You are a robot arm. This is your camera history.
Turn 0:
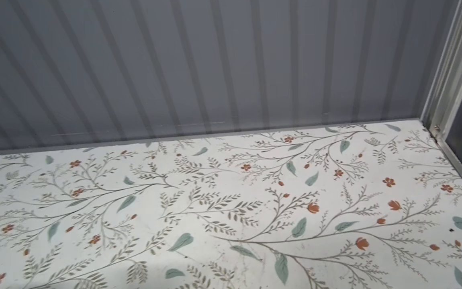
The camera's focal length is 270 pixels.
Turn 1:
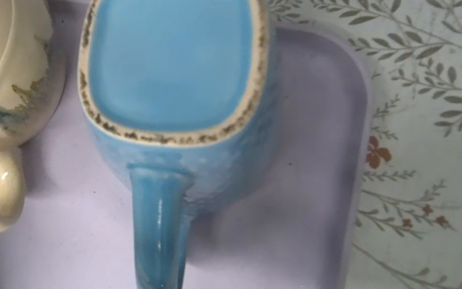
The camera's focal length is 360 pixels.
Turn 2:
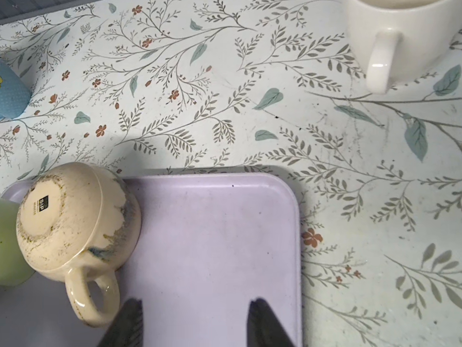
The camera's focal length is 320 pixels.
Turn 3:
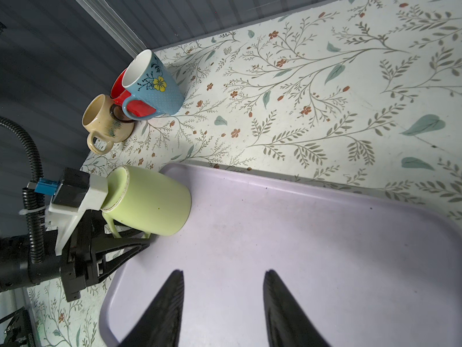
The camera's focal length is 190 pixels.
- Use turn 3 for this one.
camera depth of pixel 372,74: 23.9 cm
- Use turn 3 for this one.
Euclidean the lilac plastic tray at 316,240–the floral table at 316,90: 18.6 cm
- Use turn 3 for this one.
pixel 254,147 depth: 28.6 cm
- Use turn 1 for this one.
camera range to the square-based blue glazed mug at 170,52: 9.6 cm
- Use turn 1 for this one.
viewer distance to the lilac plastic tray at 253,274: 18.7 cm
